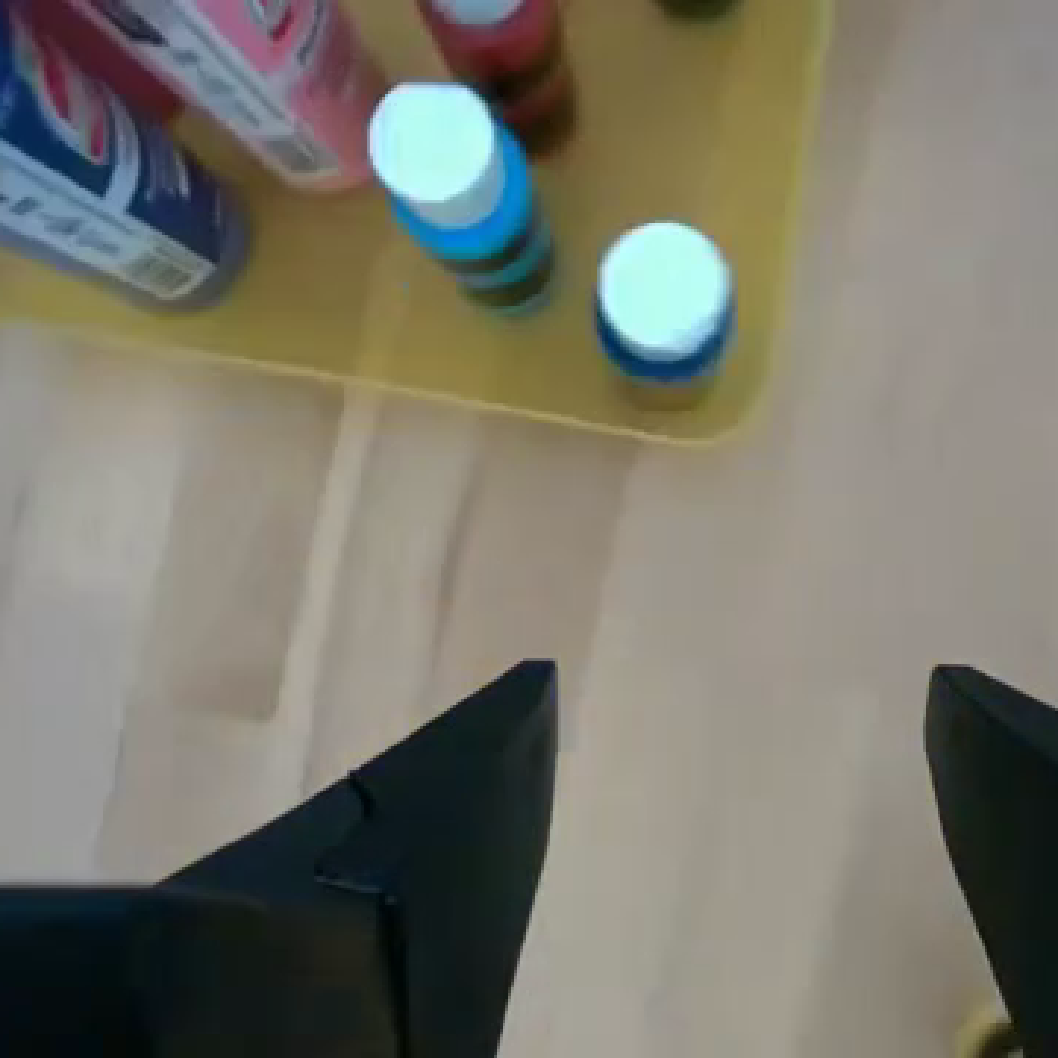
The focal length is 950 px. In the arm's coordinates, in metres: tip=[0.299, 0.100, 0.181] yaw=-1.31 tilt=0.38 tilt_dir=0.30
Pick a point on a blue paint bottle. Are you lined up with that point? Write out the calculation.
Blue paint bottle: at (445, 151)
Where the gripper would land: (696, 616)
Offset right in the image ≈ -0.056 m
Offset up in the image ≈ 0.105 m
Image right, in the arm's axes = (cos(yaw), sin(yaw)) = (cos(-1.31), sin(-1.31)) = (0.258, -0.966)
Image up, in the arm's axes = (-sin(yaw), cos(yaw)) = (0.966, 0.258)
Move = offset right × image right + offset up × image up = -0.056 × (0.258, -0.966) + 0.105 × (0.966, 0.258) = (0.087, 0.081) m
Goal = tip + move = (0.299, 0.100) + (0.087, 0.081) = (0.386, 0.181) m
Length of the move = √(0.087² + 0.081²) = 0.119 m
Lined up (within 0.02 m)? 0.119 ≥ 0.02, so no
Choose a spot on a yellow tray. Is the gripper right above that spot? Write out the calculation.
Yellow tray: at (345, 310)
Where the gripper would land: (696, 616)
Offset right in the image ≈ -0.111 m
Offset up in the image ≈ 0.098 m
Image right, in the arm's axes = (cos(yaw), sin(yaw)) = (cos(-1.31), sin(-1.31)) = (0.258, -0.966)
Image up, in the arm's axes = (-sin(yaw), cos(yaw)) = (0.966, 0.258)
Move = offset right × image right + offset up × image up = -0.111 × (0.258, -0.966) + 0.098 × (0.966, 0.258) = (0.066, 0.133) m
Goal = tip + move = (0.299, 0.100) + (0.066, 0.133) = (0.365, 0.233) m
Length of the move = √(0.066² + 0.133²) = 0.148 m
Lined up (within 0.02 m)? 0.148 ≥ 0.02, so no
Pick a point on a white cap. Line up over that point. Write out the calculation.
White cap: at (665, 289)
Where the gripper would land: (696, 616)
Offset right in the image ≈ -0.009 m
Offset up in the image ≈ 0.075 m
Image right, in the arm's axes = (cos(yaw), sin(yaw)) = (cos(-1.31), sin(-1.31)) = (0.258, -0.966)
Image up, in the arm's axes = (-sin(yaw), cos(yaw)) = (0.966, 0.258)
Move = offset right × image right + offset up × image up = -0.009 × (0.258, -0.966) + 0.075 × (0.966, 0.258) = (0.070, 0.028) m
Goal = tip + move = (0.299, 0.100) + (0.070, 0.028) = (0.369, 0.128) m
Length of the move = √(0.070² + 0.028²) = 0.075 m
Lined up before the move (within 0.02 m)? 0.075 ≥ 0.02, so no
